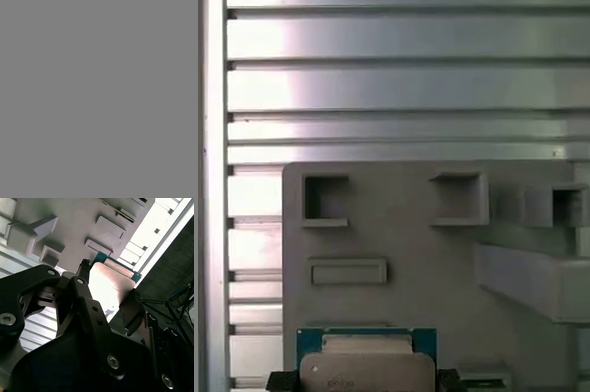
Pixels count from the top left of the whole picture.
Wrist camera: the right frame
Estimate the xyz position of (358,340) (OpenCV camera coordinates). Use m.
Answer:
(-0.012, 0.048, 0.158)

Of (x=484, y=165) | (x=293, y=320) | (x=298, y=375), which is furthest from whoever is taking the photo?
(x=484, y=165)

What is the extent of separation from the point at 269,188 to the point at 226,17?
13.6cm

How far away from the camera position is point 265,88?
0.354 meters

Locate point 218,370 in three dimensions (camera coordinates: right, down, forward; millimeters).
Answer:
(-131, 131, 340)

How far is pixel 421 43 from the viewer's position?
37.0 cm

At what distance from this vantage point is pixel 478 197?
0.330m

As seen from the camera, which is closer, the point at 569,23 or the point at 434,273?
the point at 434,273

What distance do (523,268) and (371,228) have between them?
0.402 ft

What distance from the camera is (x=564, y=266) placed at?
0.224 meters

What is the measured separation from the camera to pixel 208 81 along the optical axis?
0.350 meters

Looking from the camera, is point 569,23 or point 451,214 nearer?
point 451,214

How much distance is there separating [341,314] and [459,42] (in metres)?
0.224

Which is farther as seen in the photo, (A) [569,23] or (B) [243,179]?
(A) [569,23]

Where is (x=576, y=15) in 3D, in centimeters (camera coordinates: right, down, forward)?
(13.9, -13.9, 38.6)

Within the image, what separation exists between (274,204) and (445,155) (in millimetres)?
134

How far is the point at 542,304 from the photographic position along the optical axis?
23.2cm

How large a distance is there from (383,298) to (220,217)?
13.6 centimetres

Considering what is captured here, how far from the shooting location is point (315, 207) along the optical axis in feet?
1.142

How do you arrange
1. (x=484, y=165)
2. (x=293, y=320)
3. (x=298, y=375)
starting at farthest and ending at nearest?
(x=484, y=165) → (x=293, y=320) → (x=298, y=375)

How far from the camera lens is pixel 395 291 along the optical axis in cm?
35.3

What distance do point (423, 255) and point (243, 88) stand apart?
185 mm

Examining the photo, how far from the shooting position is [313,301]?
345 mm
